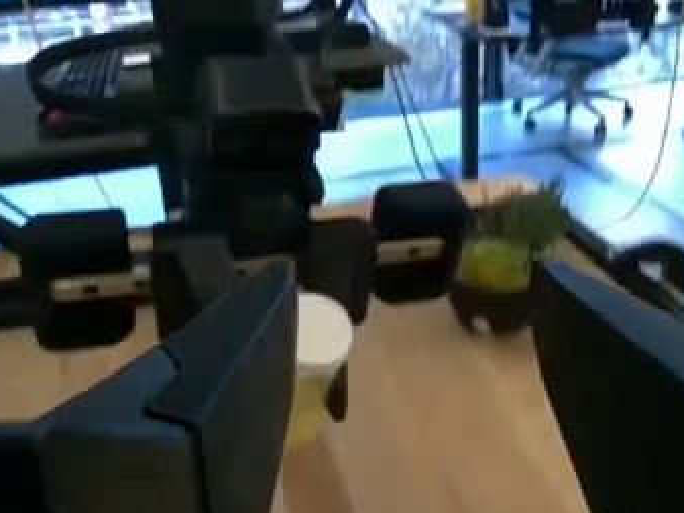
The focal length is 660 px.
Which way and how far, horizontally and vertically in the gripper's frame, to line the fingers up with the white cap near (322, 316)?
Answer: left by 0.9in, then down by 2.7in
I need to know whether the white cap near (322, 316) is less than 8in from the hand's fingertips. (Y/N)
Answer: Y
